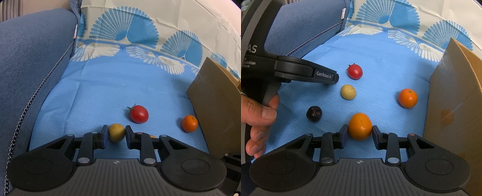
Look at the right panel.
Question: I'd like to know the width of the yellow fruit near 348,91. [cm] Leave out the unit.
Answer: 2.9

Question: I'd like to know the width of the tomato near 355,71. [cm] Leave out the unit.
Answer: 3.6

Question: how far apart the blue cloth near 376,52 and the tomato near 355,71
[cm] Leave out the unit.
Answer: 12.2

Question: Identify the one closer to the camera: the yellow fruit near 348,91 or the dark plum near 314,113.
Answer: dark plum

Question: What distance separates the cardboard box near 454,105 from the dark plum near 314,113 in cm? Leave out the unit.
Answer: 21.4

